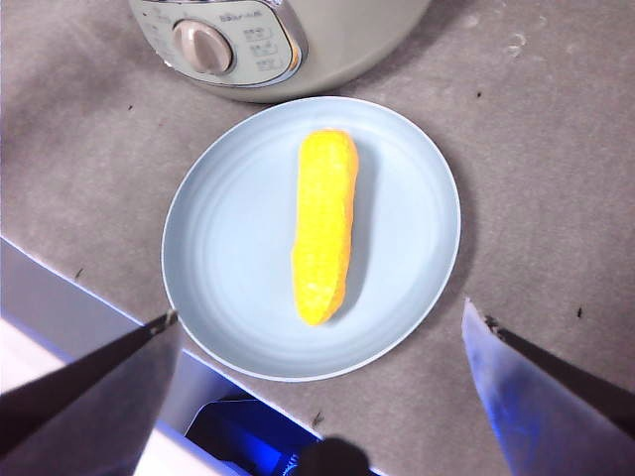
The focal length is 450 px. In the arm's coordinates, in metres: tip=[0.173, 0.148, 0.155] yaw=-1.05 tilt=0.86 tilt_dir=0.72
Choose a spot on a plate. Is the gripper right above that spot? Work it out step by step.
Plate: pixel (227, 247)
Going straight down, the gripper lands at: (377, 392)
Error right in the picture ~ -0.102 m
Error up in the picture ~ 0.100 m
Picture right, in the arm's axes = (cos(yaw), sin(yaw)) = (cos(-1.05), sin(-1.05)) = (0.498, -0.867)
Picture up, in the arm's axes = (-sin(yaw), cos(yaw)) = (0.867, 0.498)
Move = error right * picture right + error up * picture up = -0.102 * (0.498, -0.867) + 0.100 * (0.867, 0.498) = (0.036, 0.138) m
New position = tip + move = (0.173, 0.148) + (0.036, 0.138) = (0.209, 0.286) m
Distance to move = sqrt(0.036**2 + 0.138**2) = 0.143 m
Lined up (within 0.02 m)? 0.143 >= 0.02, so no
